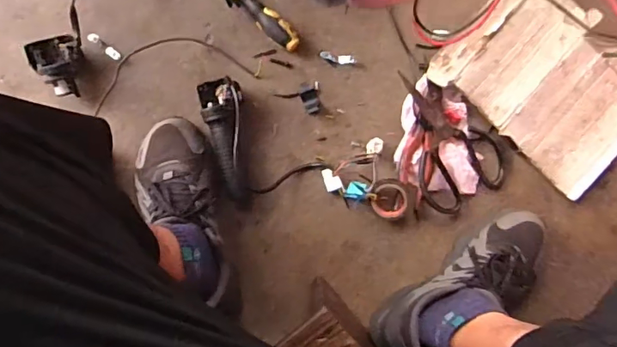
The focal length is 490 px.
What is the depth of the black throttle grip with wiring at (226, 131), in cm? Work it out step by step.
Endpoints: (218, 78), (238, 200)
Actual span ≈ 17.0 cm
Span in the image = √((238 - 218)² + (200 - 78)²) = 124 px
Depth = focal length · actual span / span in the image = 490 · 17.0 / 124 = 67.2 cm
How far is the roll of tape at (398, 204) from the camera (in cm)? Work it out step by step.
Endpoints: (370, 202), (408, 202)
Actual span ≈ 5.4 cm
Span in the image = 408 - 370 = 38 px
Depth = focal length · actual span / span in the image = 490 · 5.4 / 38 = 69.6 cm
